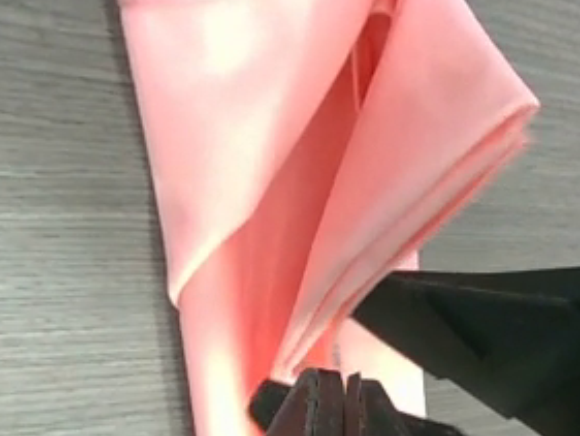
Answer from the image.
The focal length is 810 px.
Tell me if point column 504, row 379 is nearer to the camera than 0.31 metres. Yes
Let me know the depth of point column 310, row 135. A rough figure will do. 0.21 metres
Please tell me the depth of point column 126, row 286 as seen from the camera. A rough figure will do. 0.23 metres
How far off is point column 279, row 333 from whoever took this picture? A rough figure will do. 0.22 metres
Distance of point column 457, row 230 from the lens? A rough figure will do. 0.28 metres
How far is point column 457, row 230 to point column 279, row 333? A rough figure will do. 0.09 metres
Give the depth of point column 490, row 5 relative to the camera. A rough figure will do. 0.26 metres
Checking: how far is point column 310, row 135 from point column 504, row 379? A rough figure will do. 0.08 metres
